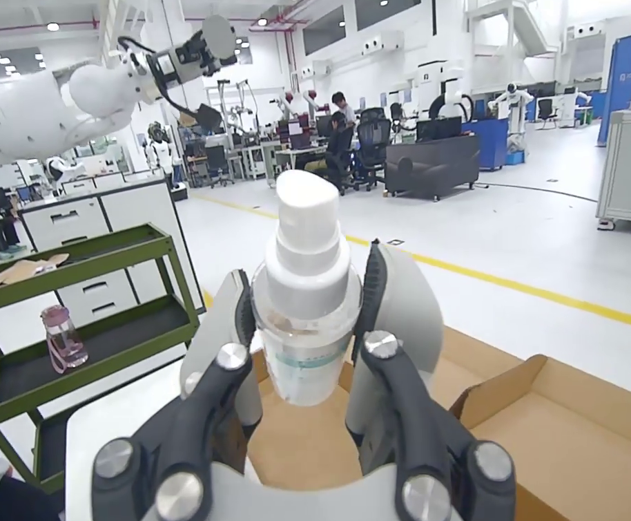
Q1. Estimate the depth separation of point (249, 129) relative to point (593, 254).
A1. 4.07 m.

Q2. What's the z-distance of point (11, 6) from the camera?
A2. 4.81 m.

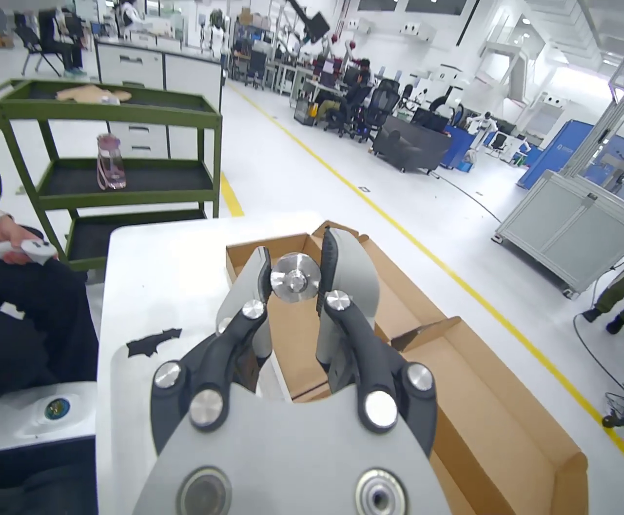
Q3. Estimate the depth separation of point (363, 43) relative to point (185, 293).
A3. 5.00 m.

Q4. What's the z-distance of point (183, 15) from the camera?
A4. 4.24 m.

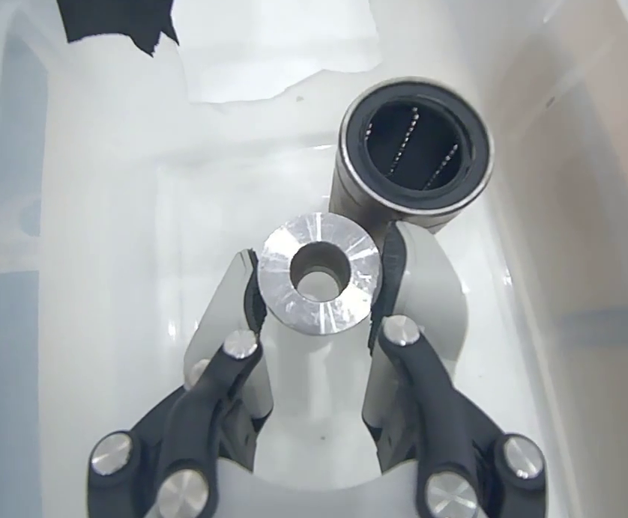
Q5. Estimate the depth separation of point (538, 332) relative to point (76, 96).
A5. 0.04 m.

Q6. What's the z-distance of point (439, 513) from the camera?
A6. 0.05 m.

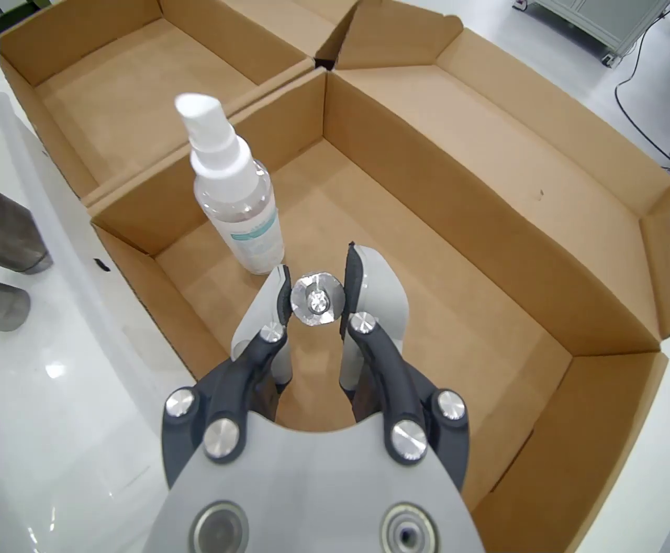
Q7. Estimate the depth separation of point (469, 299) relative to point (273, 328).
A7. 0.12 m.

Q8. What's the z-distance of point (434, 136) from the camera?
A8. 0.18 m.

